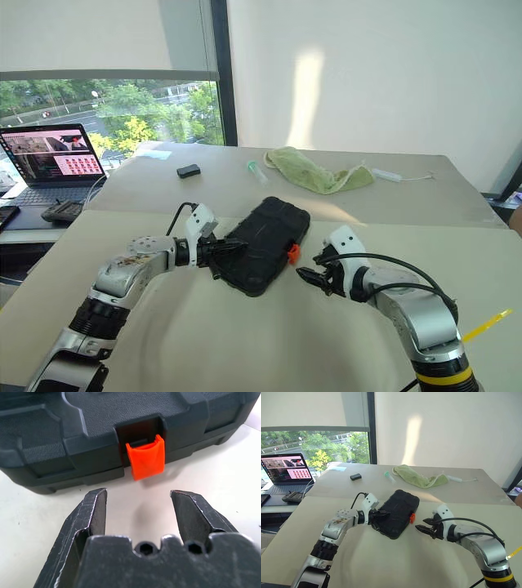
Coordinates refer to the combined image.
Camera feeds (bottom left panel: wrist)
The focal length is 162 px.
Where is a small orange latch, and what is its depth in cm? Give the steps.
Pixel: (145, 457)
Opposite edges: (129, 462), (164, 452)
Size in pixels = sqrt((164 - 129)^2 + (462 - 452)^2) = 36 px
Real size: about 2.8 cm
Depth = focal length * real size / size in pixels = 162 * 2.8 / 36 = 12.6 cm
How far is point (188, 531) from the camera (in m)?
0.08
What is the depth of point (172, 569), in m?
0.05
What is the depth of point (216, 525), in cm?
6.4
